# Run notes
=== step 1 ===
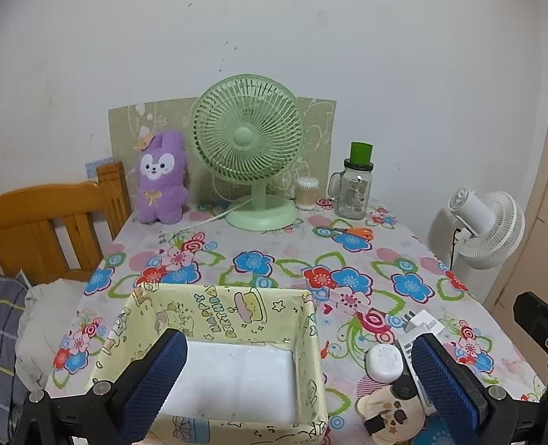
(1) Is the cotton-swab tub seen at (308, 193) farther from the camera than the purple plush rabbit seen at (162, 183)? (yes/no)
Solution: yes
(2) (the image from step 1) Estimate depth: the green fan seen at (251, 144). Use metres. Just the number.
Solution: 0.464
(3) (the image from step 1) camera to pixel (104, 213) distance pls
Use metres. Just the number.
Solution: 0.674
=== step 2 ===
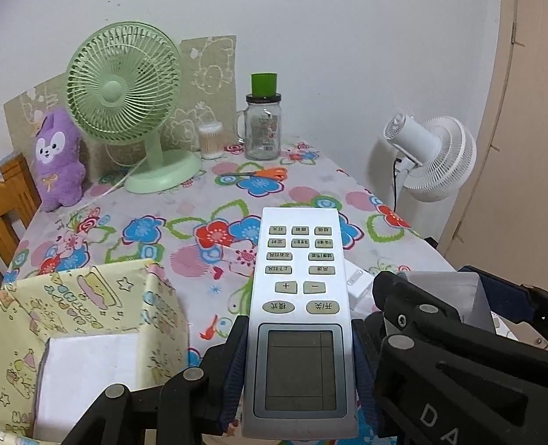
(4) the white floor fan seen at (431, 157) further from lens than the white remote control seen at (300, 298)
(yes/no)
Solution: yes
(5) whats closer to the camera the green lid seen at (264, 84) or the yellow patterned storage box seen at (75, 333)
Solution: yellow patterned storage box
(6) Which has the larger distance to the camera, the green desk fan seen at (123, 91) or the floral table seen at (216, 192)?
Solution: floral table
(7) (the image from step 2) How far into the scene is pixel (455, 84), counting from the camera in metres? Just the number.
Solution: 0.765
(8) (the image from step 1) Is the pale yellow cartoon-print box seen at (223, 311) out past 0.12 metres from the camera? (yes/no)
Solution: yes
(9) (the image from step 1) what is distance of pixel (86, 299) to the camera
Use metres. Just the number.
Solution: 0.373
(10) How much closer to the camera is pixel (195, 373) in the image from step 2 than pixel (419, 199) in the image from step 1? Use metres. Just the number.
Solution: 0.754
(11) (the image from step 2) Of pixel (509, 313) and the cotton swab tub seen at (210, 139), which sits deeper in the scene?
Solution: cotton swab tub seen at (210, 139)
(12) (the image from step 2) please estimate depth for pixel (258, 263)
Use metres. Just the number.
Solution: 0.128
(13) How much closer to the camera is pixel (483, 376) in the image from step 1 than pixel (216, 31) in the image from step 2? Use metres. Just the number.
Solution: 0.257
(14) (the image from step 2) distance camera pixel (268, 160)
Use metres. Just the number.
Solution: 0.574
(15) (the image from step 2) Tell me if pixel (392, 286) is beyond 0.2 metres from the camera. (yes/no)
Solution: no
